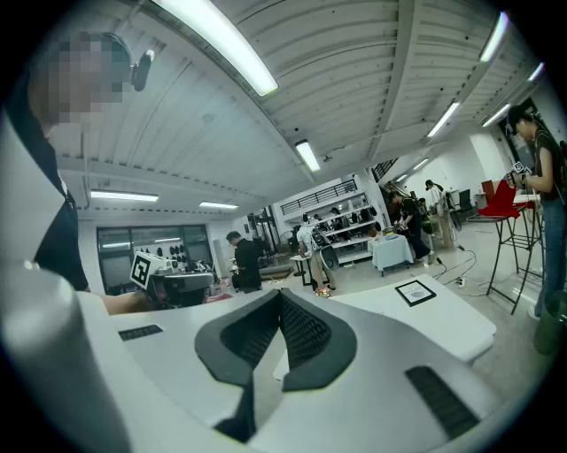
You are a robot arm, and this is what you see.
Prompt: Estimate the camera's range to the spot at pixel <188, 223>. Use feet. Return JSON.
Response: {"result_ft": 13.2}

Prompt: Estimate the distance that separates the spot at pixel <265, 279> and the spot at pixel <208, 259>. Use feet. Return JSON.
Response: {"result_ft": 7.3}

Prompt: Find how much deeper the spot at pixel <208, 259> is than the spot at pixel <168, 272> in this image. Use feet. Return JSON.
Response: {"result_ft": 13.8}

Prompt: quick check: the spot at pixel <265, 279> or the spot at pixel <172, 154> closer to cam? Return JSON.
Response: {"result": "spot at pixel <172, 154>"}

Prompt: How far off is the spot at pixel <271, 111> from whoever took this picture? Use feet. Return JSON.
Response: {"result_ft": 4.9}

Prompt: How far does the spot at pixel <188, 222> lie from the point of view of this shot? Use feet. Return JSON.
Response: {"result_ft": 13.2}

